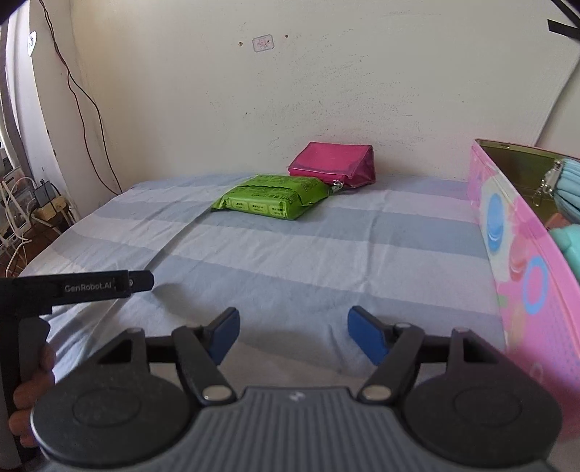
1. Could you work out the distance between the green packet at (285, 197) and the pink patterned box at (526, 272)?
[A] 23.5 cm
[B] 11.2 cm
A
2. What is the longest dimension of the pink zip pouch at (349, 164)?
[A] 15.8 cm
[B] 11.2 cm
B
3. For this photo, is the green packet at (285, 197) or the pink patterned box at (526, 272) closer to the camera?
[A] the green packet
[B] the pink patterned box
B
4. Need depth of the pink zip pouch at (349, 164) from the camera.
[A] 31.7 cm
[B] 7.0 cm
[C] 3.3 cm
[D] 14.9 cm
A
